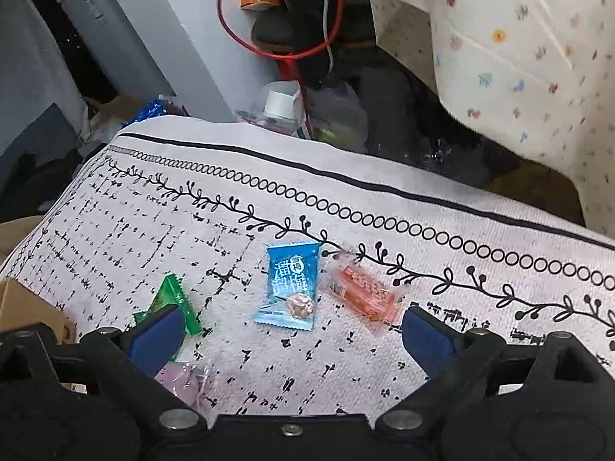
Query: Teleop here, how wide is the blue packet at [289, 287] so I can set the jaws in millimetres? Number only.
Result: 36
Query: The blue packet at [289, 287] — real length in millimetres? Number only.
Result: 63
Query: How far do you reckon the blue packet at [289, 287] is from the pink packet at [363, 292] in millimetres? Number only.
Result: 55
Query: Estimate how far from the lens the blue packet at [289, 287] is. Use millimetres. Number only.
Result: 270
